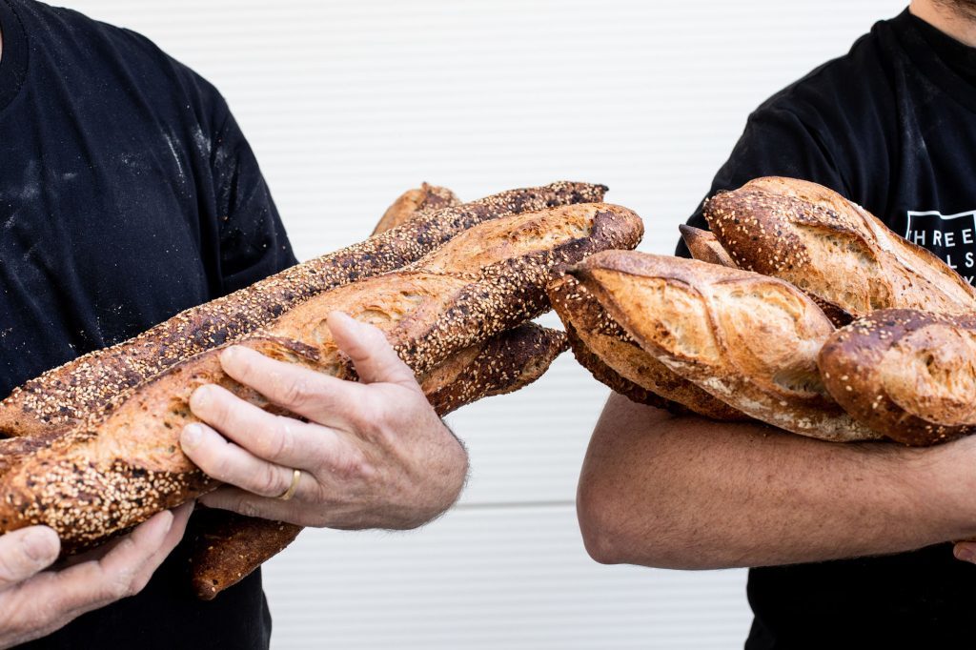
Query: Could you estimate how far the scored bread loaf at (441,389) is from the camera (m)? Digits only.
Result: 0.853
